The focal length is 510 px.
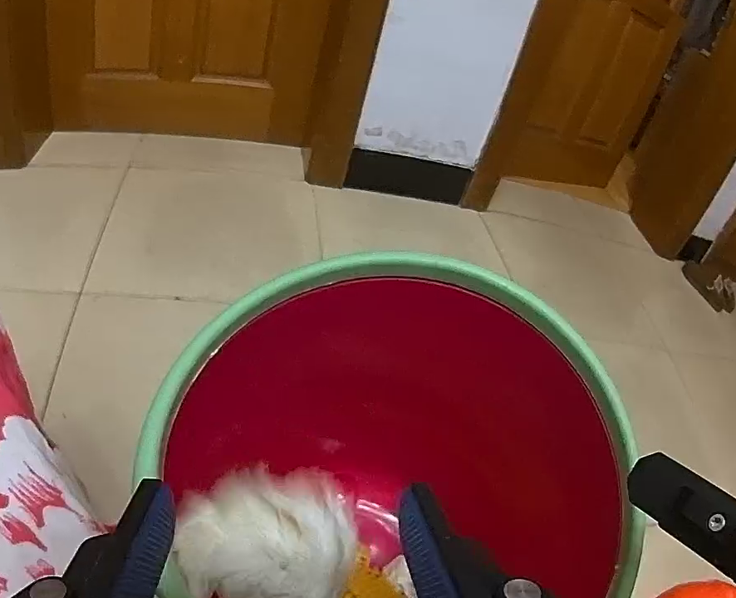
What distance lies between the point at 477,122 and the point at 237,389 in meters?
1.219

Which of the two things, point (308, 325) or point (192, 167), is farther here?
point (192, 167)

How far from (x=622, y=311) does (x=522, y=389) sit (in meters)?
1.262

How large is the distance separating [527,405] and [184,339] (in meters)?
0.728

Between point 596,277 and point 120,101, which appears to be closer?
point 120,101

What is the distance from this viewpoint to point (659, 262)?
171.6cm

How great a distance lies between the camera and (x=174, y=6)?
3.725ft

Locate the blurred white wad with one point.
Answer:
(266, 551)

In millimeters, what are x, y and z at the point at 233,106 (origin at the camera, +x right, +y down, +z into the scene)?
(-367, -562, 1373)

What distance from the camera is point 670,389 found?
1202 millimetres

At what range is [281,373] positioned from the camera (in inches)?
11.76

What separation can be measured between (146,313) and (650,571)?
3.587 ft

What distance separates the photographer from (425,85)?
47.77 inches

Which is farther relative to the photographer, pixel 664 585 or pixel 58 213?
pixel 58 213

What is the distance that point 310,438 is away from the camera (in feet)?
1.216

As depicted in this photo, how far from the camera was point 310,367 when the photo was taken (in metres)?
0.311

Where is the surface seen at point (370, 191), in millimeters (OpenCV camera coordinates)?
(13, -299, 1408)

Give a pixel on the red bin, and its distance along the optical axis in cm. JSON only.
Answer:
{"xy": [390, 268], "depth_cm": 28.7}

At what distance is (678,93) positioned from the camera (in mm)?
1702
